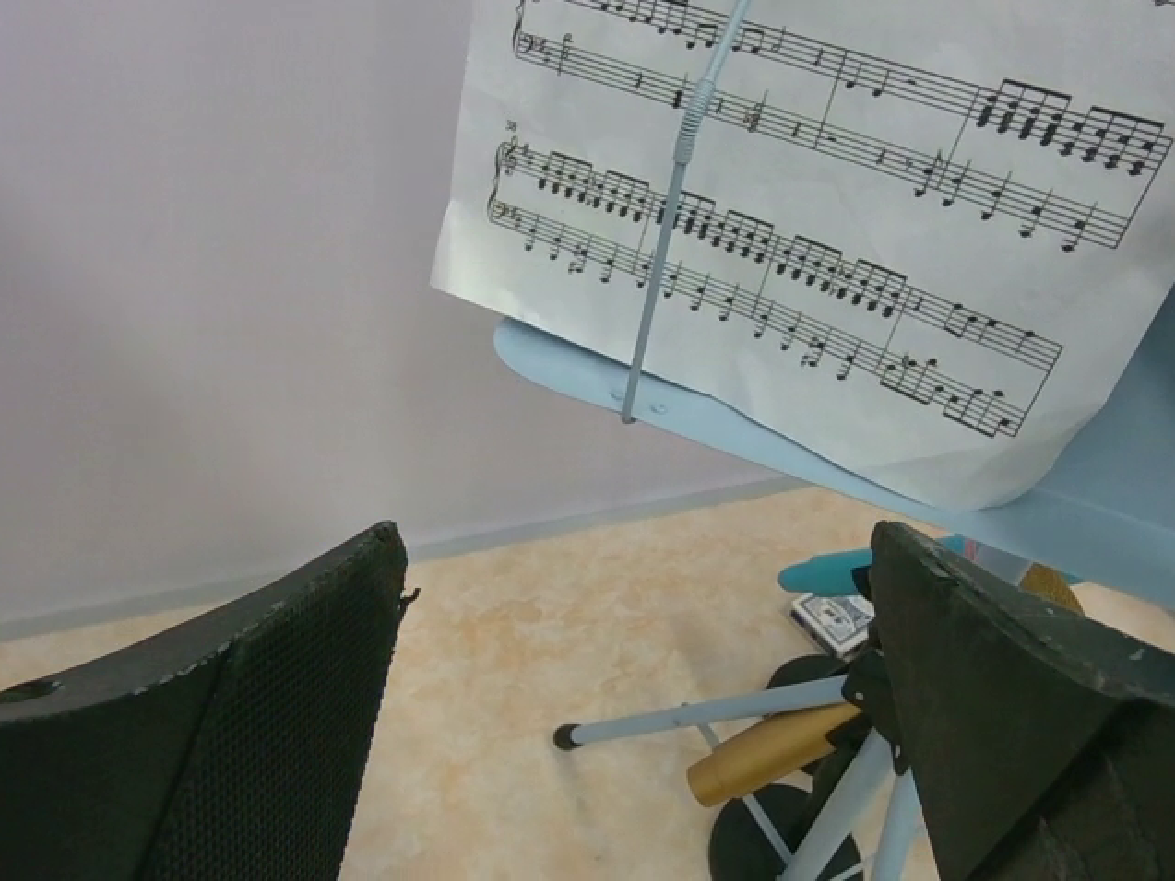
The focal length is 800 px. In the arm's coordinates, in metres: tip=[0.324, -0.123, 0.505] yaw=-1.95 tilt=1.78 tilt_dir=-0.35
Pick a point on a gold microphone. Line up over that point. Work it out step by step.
Gold microphone: at (766, 749)
Spot straight below the gripper: below the picture
Gap right in the picture ≈ 0.107 m
Gap up in the picture ≈ 0.137 m
Picture right, in the arm's axes = (cos(yaw), sin(yaw)) = (cos(-1.95), sin(-1.95)) = (-0.370, -0.929)
Picture up, in the arm's axes = (-sin(yaw), cos(yaw)) = (0.929, -0.370)
Move = gap right × picture right + gap up × picture up = 0.107 × (-0.370, -0.929) + 0.137 × (0.929, -0.370) = (0.088, -0.150) m
Target = tip + move = (0.324, -0.123) + (0.088, -0.150) = (0.412, -0.273) m
Length of the move = √(0.088² + (-0.150)²) = 0.174 m
Already lined up (within 0.02 m)? 0.174 ≥ 0.02, so no
